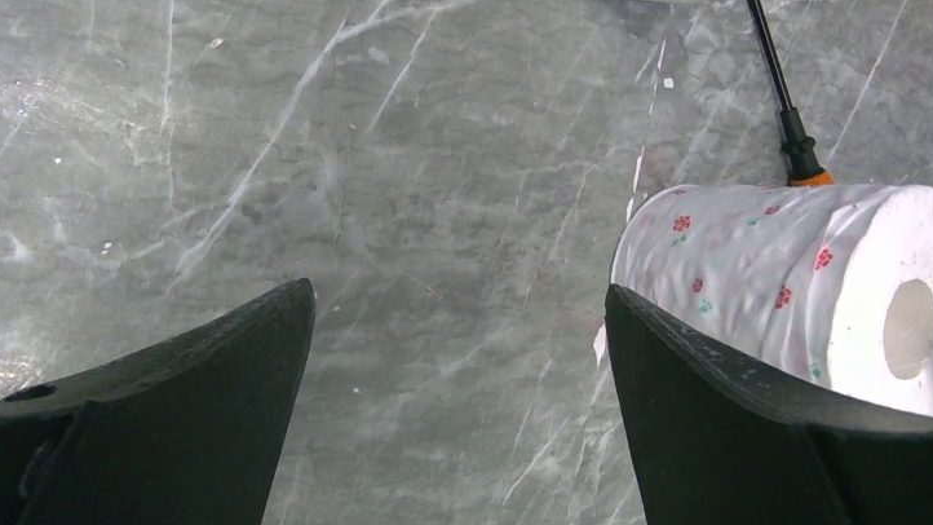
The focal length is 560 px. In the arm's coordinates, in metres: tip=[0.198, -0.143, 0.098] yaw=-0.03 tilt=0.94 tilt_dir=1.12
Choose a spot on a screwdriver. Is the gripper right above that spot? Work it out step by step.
Screwdriver: pixel (807, 173)
Where the gripper would land: (357, 260)
Error right in the image ≈ 0.268 m
Error up in the image ≈ 0.043 m
Image right, in the arm's axes = (cos(yaw), sin(yaw)) = (cos(-0.03), sin(-0.03)) = (1.000, -0.030)
Image up, in the arm's axes = (-sin(yaw), cos(yaw)) = (0.030, 1.000)
Move = error right × image right + error up × image up = 0.268 × (1.000, -0.030) + 0.043 × (0.030, 1.000) = (0.269, 0.035) m
New position = tip + move = (0.198, -0.143) + (0.269, 0.035) = (0.467, -0.108) m
Length of the move = √(0.269² + 0.035²) = 0.271 m
Lined up (within 0.02 m)? 0.271 ≥ 0.02, so no
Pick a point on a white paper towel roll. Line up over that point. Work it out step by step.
White paper towel roll: pixel (822, 277)
Where the gripper would land: (357, 260)
Error right in the image ≈ 0.130 m
Error up in the image ≈ 0.000 m
Image right, in the arm's axes = (cos(yaw), sin(yaw)) = (cos(-0.03), sin(-0.03)) = (1.000, -0.030)
Image up, in the arm's axes = (-sin(yaw), cos(yaw)) = (0.030, 1.000)
Move = error right × image right + error up × image up = 0.130 × (1.000, -0.030) + 0.000 × (0.030, 1.000) = (0.130, -0.004) m
New position = tip + move = (0.198, -0.143) + (0.130, -0.004) = (0.328, -0.147) m
Length of the move = √(0.130² + (-0.004)²) = 0.130 m
Already lined up (within 0.02 m)? 0.130 ≥ 0.02, so no
